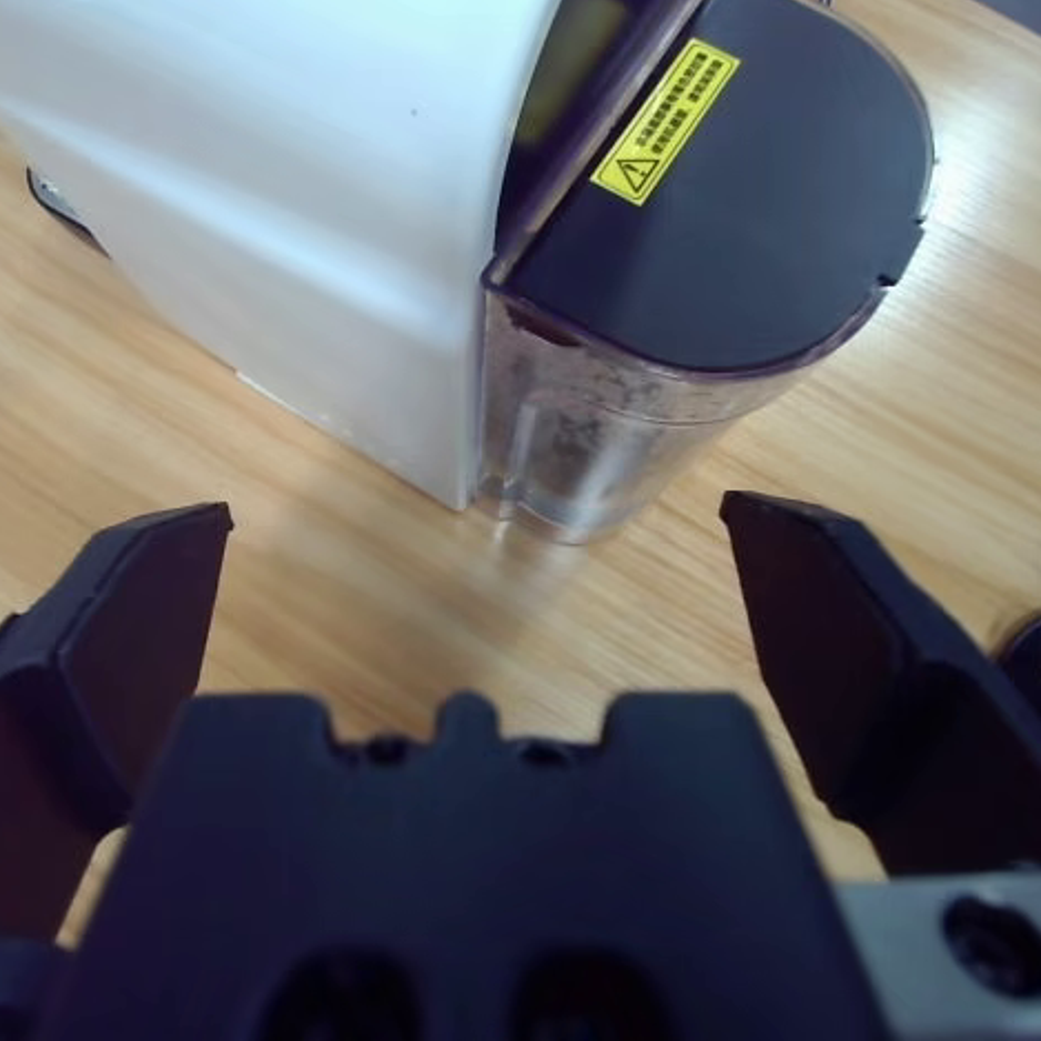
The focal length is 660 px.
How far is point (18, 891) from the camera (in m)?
0.07
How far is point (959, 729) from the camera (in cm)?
7.1
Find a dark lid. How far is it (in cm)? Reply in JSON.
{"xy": [735, 189], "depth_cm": 13.6}
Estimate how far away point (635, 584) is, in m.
0.29
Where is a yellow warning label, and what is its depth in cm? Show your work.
Pixel: (664, 123)
Edge pixels: (644, 105), (689, 138)
Apparent size = sqrt((689 - 644)^2 + (138 - 105)^2) = 56 px
Real size: about 1.2 cm
Depth = focal length * real size / apparent size = 660 * 1.2 / 56 = 14.1 cm
